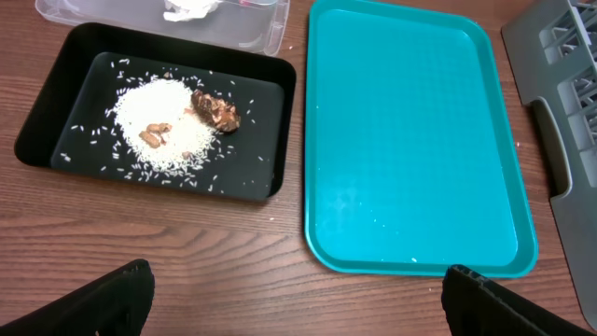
Q1. how far and which way, in camera directions (left/right, up/down, forward/back), is the small brown food scrap at pixel [216, 111] from the black tray at pixel [81, 85]? Give it in cm. Count right and down and forward as positive.
A1. [+16.6, +3.3, -0.2]

Q2. From this view, does the small brown food scrap at pixel [216, 111] appear wider than 9 centimetres? (Y/N)
A2. N

